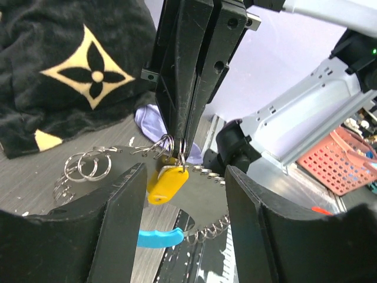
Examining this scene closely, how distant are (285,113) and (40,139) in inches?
16.17

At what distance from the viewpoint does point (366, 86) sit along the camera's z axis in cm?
35.4

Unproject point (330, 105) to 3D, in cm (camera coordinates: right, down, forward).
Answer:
(23.6, -6.2, 38.1)

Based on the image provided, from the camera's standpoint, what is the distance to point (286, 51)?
636mm

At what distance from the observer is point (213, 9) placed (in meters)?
0.170

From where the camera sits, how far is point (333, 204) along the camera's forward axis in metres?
0.800

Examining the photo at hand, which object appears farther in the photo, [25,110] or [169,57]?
[25,110]

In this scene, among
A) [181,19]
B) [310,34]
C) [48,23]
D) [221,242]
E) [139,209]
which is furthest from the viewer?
[310,34]

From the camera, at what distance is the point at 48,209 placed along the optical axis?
312 millimetres

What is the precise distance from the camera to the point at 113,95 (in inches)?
18.48

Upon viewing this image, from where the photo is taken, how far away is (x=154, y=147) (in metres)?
0.184

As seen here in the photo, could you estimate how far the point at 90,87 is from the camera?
41.6 cm

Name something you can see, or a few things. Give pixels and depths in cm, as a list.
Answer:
- yellow-tagged key [166,184]: 19.0 cm

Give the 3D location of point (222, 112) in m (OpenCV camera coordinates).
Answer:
(0.118, -0.103, 0.794)

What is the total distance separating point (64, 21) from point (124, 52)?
10.8cm

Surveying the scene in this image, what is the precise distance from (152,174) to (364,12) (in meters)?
0.326

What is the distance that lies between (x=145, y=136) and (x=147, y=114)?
0.187ft

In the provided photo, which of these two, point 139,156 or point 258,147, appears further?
point 258,147
